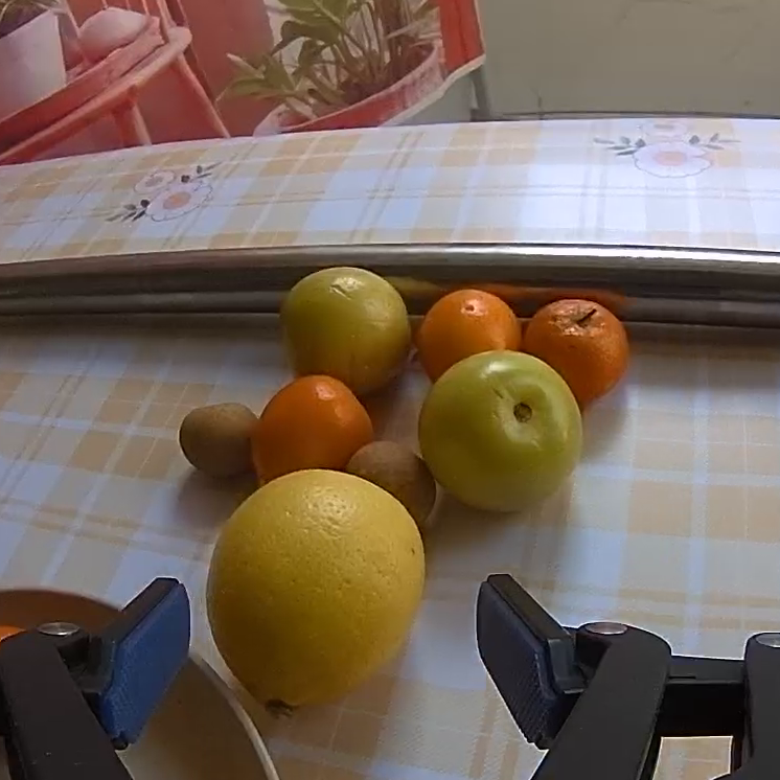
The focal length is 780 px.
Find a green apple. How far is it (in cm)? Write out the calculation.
Position in the image: (499, 430)
Edges: (457, 362), (545, 500)
Size in pixels = √((545 - 457)² + (500 - 362)²) = 164 px
Actual size ≈ 4.7 cm
Depth = focal length · actual size / size in pixels = 780 · 4.7 / 164 = 22.4 cm
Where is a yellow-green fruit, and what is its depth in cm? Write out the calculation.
Position in the image: (346, 327)
Edges: (281, 305), (410, 348)
Size in pixels = √((410 - 281)² + (348 - 305)²) = 136 px
Actual size ≈ 4.7 cm
Depth = focal length · actual size / size in pixels = 780 · 4.7 / 136 = 27.0 cm
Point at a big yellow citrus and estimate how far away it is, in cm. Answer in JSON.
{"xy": [315, 586], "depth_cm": 18.2}
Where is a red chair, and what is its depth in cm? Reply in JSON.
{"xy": [113, 72], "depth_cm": 77.9}
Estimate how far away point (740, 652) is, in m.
0.183
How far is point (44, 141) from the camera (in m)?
0.758
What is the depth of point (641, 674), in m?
0.081
